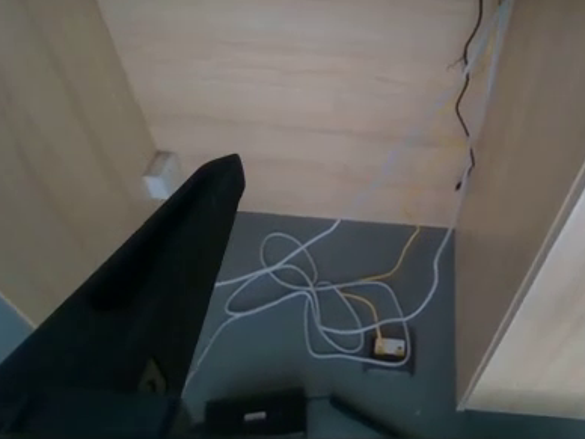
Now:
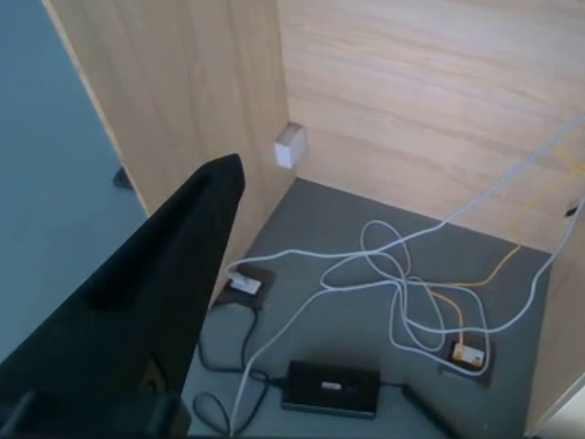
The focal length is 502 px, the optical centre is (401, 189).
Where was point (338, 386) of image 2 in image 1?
[263, 415]
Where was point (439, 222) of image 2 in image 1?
[335, 221]
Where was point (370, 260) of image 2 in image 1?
[274, 275]
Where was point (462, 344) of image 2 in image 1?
[381, 338]
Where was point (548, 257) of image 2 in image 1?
[445, 232]
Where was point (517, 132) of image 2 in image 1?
[392, 118]
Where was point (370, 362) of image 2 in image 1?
[292, 381]
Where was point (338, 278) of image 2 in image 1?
[243, 302]
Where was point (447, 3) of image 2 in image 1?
[289, 2]
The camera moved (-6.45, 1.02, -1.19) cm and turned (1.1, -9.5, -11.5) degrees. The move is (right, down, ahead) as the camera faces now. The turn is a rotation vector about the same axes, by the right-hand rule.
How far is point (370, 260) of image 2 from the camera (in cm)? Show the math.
In image 1: (274, 275)
Lens distortion: small
Without the rotation = (274, 275) rotated by (-1.1, 9.5, 11.5) degrees = (344, 264)
Disparity in x = 344 − 370 = -26 px
Pixels from centre = 344 − 401 = -57 px
Depth = (focal length × move right − pixels from centre × move ahead) ÷ disparity = (502 × (-6.45) − (-57) × (-1.19)) ÷ (-26) = (-3237.9 − 67.83) ÷ (-26) = -3305.73 ÷ (-26) = 127.1 cm
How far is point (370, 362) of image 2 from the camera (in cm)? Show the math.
In image 1: (292, 381)
Lens distortion: small
Without the rotation = (292, 381) rotated by (-1.1, 9.5, 11.5) degrees = (340, 370)
Disparity in x = 340 − 370 = -30 px
Pixels from centre = 340 − 401 = -61 px
Depth = (focal length × move right − pixels from centre × move ahead) ÷ disparity = (502 × (-6.45) − (-61) × (-1.19)) ÷ (-30) = (-3237.9 − 72.59) ÷ (-30) = -3310.49 ÷ (-30) = 110.3 cm
